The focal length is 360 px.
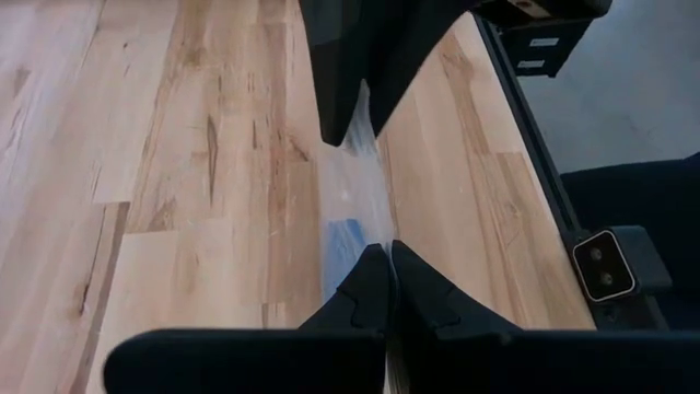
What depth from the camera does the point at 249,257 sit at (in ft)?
0.93

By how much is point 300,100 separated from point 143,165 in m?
0.16

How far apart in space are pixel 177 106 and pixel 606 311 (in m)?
0.42

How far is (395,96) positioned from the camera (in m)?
0.13

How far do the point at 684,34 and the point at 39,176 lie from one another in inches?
98.07

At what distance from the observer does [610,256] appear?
0.24 m

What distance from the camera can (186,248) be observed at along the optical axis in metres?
0.29

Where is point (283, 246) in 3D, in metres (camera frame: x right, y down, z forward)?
(-0.056, 0.038, 0.288)

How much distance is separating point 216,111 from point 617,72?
6.109 ft

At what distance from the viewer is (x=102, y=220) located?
297 mm

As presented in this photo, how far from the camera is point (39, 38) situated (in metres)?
0.41

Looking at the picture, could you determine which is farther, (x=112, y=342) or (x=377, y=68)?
(x=112, y=342)

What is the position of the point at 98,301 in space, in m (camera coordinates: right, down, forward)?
(-0.191, 0.076, 0.264)

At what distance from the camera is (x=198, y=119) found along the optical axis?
351mm

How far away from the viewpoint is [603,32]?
5.628 ft

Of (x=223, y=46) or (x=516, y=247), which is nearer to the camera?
(x=516, y=247)

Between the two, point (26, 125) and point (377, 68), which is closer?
point (377, 68)
